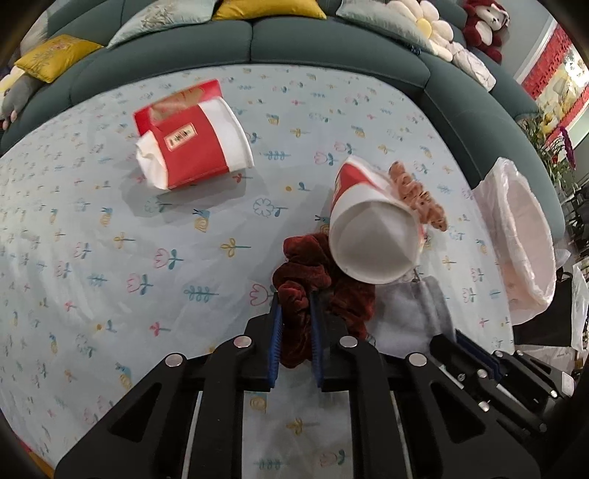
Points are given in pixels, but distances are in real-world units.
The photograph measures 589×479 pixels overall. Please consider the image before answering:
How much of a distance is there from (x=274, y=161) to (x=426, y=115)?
0.859 metres

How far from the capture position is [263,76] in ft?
0.854

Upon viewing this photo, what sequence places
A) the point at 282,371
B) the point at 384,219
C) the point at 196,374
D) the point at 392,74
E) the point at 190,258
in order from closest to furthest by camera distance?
the point at 196,374, the point at 384,219, the point at 282,371, the point at 190,258, the point at 392,74

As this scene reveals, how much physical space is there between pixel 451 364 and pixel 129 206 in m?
0.272

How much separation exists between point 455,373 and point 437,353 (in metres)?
0.025

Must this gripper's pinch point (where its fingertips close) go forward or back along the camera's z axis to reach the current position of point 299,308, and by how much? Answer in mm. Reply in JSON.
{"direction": "back", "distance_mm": 21}

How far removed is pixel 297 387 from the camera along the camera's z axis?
0.126 meters

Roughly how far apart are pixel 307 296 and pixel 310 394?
7.3 cm

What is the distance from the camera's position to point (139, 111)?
0.142m

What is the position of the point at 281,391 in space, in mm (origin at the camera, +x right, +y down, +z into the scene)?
(-9, 99, 123)

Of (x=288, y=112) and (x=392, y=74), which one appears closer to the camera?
(x=288, y=112)

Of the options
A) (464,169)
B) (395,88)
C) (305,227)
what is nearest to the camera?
(305,227)

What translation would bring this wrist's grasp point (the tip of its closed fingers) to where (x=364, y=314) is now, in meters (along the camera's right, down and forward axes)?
(0.041, 0.009, -0.008)

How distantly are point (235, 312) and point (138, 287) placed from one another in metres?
0.077

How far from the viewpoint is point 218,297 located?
14.3cm

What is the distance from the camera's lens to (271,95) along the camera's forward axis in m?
0.241

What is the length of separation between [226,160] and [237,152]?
10 millimetres

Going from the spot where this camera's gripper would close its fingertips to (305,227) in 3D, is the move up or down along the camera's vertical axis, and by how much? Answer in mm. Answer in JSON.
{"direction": "up", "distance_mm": 44}

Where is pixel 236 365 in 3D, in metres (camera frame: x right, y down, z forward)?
(-0.019, 0.042, 0.065)

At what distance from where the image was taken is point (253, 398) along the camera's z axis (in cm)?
11.9

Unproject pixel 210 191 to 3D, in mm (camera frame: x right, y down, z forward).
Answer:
(-70, -40, 175)

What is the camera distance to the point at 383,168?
21.3 cm

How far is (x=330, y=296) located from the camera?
0.122 metres

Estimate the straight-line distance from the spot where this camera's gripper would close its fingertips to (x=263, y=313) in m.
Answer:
0.029

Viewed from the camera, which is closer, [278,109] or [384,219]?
[384,219]

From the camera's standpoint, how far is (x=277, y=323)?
0.302 ft
